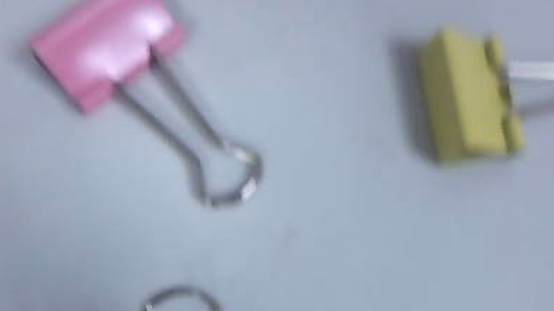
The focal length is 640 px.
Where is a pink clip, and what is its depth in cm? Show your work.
Pixel: (95, 50)
Edge pixels: (56, 79), (160, 2)
Size in pixels = √((160 - 56)² + (79 - 2)²) = 129 px
Actual size ≈ 2.5 cm
Depth = focal length · actual size / size in pixels = 640 · 2.5 / 129 = 12.4 cm
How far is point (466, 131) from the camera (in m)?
0.119
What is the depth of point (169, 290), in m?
0.115
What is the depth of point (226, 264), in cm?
11.7
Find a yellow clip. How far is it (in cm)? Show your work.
Pixel: (473, 121)
Edge pixels: (458, 31), (481, 156)
Size in pixels = √((481 - 458)² + (156 - 31)²) = 127 px
Actual size ≈ 2.5 cm
Depth = focal length · actual size / size in pixels = 640 · 2.5 / 127 = 12.6 cm
